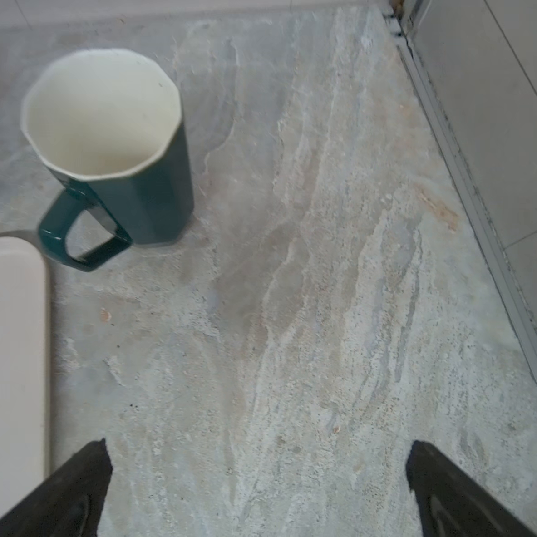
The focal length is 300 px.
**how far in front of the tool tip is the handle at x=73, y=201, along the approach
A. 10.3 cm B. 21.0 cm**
A

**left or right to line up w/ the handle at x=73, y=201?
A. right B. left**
B

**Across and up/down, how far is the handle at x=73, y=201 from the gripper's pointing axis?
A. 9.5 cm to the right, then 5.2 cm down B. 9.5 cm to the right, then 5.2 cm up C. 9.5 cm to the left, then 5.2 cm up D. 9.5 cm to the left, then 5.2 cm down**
C

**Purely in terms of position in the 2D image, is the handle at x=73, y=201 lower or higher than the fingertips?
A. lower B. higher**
B

